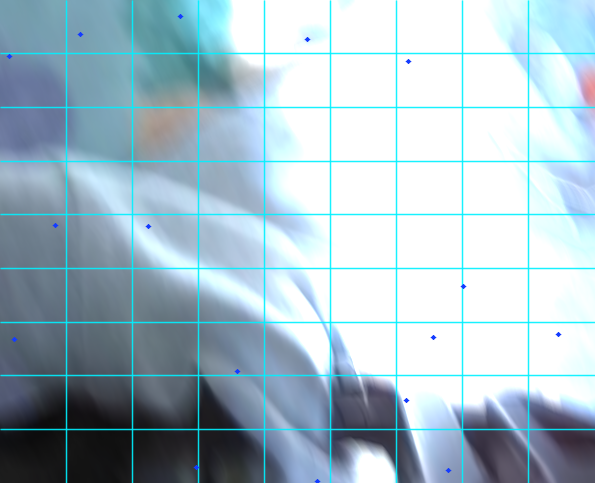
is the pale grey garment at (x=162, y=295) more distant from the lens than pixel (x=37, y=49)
no
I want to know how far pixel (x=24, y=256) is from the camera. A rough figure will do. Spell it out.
eight centimetres
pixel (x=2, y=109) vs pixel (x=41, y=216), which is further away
pixel (x=2, y=109)
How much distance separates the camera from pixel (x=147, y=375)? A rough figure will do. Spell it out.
eight centimetres
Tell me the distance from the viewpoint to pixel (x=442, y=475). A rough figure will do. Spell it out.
seven centimetres
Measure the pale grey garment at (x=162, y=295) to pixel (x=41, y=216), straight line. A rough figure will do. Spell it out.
two centimetres
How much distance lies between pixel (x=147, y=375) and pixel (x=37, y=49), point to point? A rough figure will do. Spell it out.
twelve centimetres
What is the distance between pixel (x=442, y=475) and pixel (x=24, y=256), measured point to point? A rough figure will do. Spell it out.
seven centimetres
